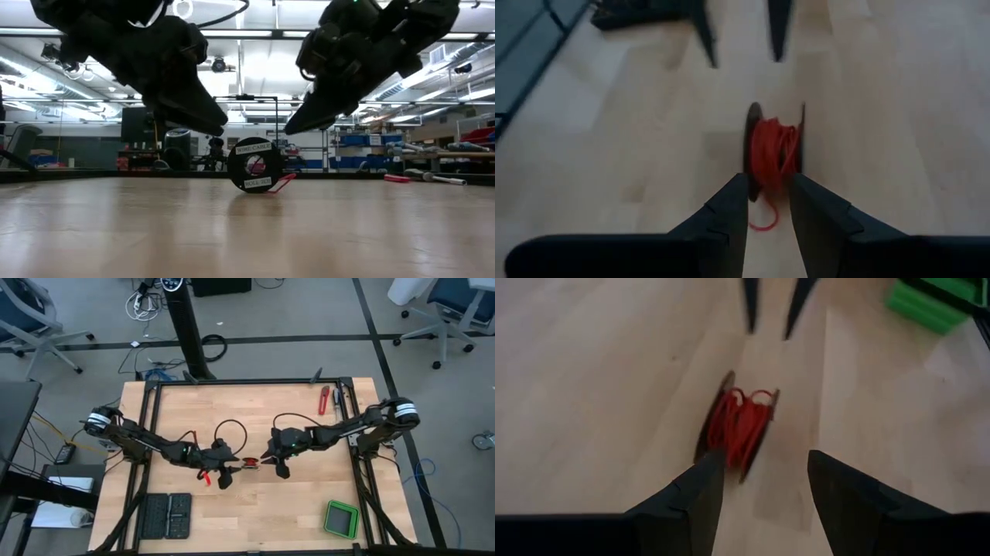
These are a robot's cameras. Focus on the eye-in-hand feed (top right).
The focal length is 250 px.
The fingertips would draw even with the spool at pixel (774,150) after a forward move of 4.7 cm.
